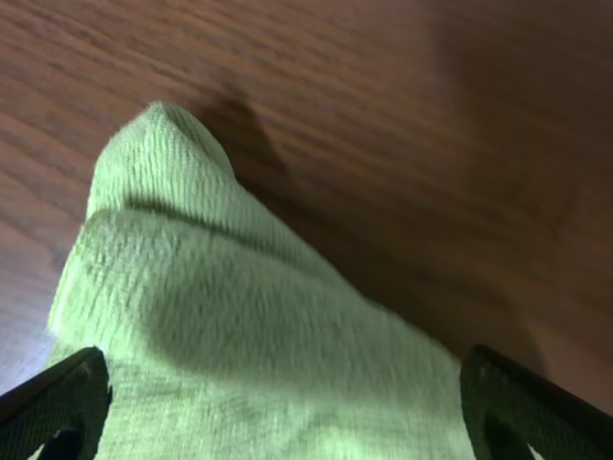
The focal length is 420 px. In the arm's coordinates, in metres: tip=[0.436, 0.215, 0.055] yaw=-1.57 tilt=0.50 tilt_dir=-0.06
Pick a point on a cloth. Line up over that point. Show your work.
Cloth: pixel (270, 369)
Spot straight below the gripper: (274, 347)
Error right in the image: about -0.001 m
Error up in the image: about -0.007 m
Image right, in the arm's axes = (cos(yaw), sin(yaw)) = (cos(-1.57), sin(-1.57)) = (0.001, -1.000)
Image up, in the arm's axes = (-sin(yaw), cos(yaw)) = (1.000, 0.001)
Move = error right * image right + error up * image up = -0.001 * (0.001, -1.000) + (-0.007) * (1.000, 0.001) = (-0.007, 0.001) m
Target = tip + move = (0.436, 0.215) + (-0.007, 0.001) = (0.429, 0.216) m
Length of the move = sqrt((-0.007)^2 + 0.001^2) = 0.007 m
Already lined up (within 0.02 m)? 0.007 < 0.02, so yes
